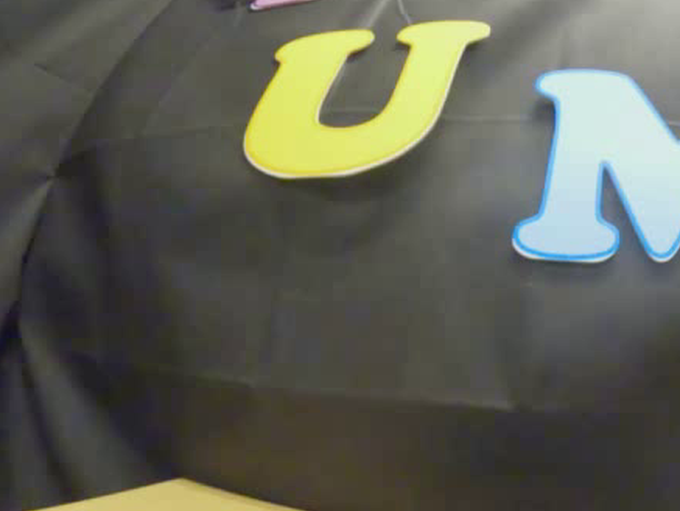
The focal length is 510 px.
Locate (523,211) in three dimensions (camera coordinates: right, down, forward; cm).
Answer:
(22.9, -6.7, 61.3)

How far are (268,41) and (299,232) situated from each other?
48.6 centimetres

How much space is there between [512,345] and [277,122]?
53.0 centimetres

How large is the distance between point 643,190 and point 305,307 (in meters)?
0.48

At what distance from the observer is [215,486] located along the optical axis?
70.4 centimetres

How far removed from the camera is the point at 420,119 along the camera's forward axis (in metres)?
0.69

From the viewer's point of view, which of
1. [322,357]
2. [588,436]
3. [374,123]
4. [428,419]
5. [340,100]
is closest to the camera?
[588,436]

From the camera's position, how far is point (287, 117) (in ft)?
2.56

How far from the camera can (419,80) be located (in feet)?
2.38

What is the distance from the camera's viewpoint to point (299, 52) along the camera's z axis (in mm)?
850

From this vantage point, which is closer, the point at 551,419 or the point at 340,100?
the point at 551,419

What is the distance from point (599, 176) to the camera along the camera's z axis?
1.935ft

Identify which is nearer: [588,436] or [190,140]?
[588,436]

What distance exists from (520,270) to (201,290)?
0.47 meters

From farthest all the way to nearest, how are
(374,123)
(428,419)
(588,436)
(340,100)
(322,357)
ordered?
(340,100) > (374,123) > (322,357) > (428,419) > (588,436)

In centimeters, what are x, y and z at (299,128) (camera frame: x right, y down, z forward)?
(-7.9, -21.8, 76.0)

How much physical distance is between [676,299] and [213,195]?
0.68 metres

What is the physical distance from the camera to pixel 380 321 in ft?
2.08

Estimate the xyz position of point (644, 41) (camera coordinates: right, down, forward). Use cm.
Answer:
(43.1, -43.6, 66.0)

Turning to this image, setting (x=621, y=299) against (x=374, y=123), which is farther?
(x=374, y=123)

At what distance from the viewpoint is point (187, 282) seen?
758 mm

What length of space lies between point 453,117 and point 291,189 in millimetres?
259

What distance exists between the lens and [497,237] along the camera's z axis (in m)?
0.61
